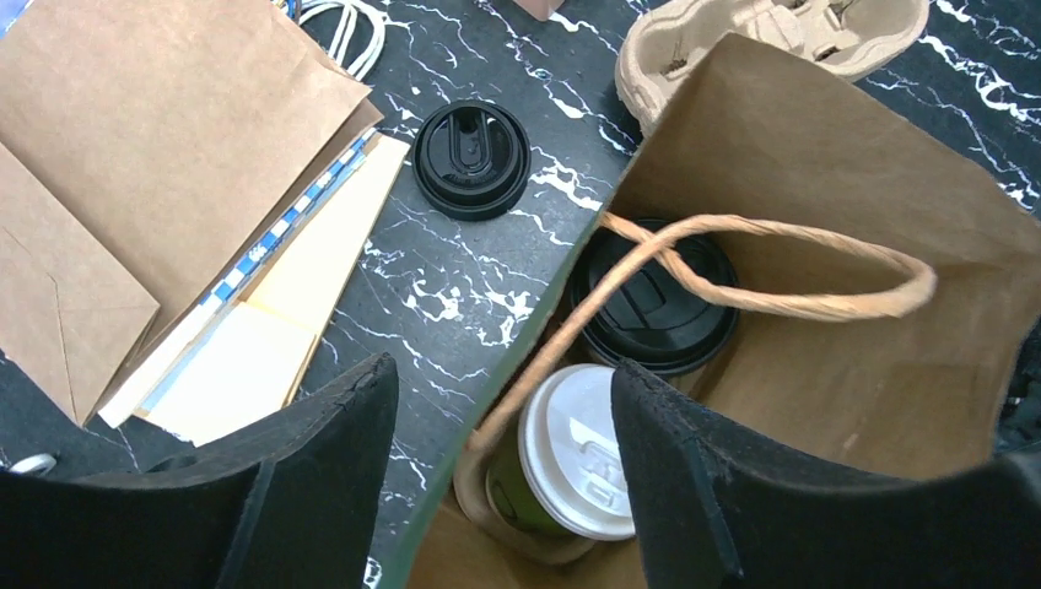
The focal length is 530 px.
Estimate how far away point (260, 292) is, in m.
0.393
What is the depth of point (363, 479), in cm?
11.4
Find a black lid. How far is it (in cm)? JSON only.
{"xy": [472, 153], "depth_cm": 38.5}
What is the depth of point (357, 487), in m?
0.110
